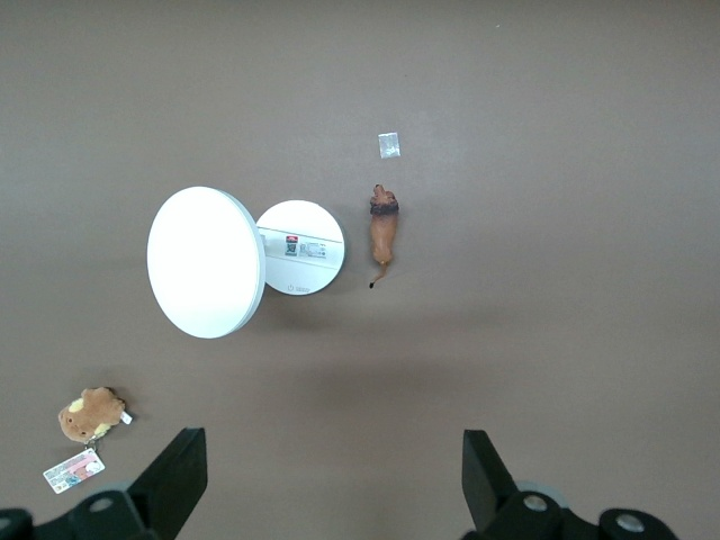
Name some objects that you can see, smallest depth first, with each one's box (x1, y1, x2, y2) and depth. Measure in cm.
round white lamp: [147, 187, 344, 339], 32.9 cm
brown animal figurine: [369, 184, 399, 288], 49.0 cm
small silver square: [378, 133, 400, 159], 54.8 cm
brown plush toy: [58, 387, 125, 443], 56.7 cm

